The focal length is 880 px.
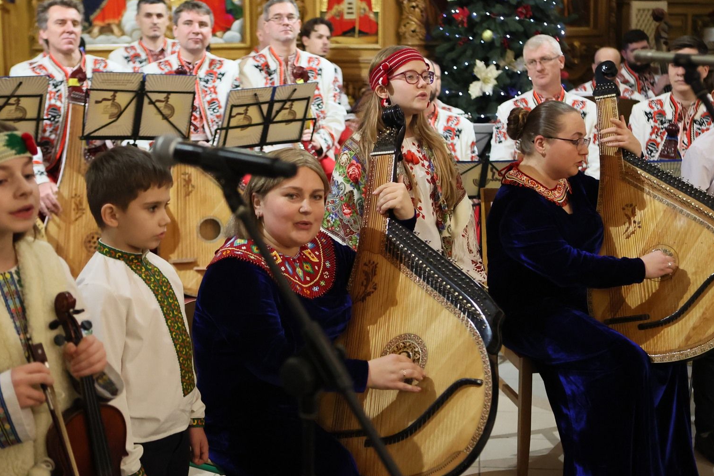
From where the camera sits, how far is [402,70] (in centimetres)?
331

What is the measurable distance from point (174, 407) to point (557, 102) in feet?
6.45

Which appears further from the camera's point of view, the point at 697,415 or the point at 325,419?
the point at 697,415

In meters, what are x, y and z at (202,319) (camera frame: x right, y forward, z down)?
(-0.44, 2.50, 0.23)

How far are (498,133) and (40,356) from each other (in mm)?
4087

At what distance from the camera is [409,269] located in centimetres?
240

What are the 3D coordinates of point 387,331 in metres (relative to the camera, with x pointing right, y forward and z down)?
(0.08, 2.42, 0.26)

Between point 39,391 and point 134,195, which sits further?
point 134,195

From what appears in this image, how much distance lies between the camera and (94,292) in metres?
2.24

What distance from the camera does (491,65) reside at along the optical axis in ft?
26.0

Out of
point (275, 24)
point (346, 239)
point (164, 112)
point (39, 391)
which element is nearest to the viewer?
point (39, 391)

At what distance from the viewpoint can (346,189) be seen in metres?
3.24

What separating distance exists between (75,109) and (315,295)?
2.67m

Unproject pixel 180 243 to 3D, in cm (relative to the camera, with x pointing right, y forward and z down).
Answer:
(-97, 487, 3)

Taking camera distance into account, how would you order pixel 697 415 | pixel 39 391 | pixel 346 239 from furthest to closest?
pixel 697 415 → pixel 346 239 → pixel 39 391

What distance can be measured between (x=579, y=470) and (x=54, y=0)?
440cm

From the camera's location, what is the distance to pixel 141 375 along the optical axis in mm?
2303

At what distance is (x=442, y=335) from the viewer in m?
2.30

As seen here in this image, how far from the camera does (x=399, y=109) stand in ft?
8.53

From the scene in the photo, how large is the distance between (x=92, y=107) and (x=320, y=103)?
264 centimetres

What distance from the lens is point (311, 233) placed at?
242 cm

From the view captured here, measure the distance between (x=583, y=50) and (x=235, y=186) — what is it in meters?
8.36

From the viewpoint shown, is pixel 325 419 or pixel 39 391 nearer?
pixel 39 391
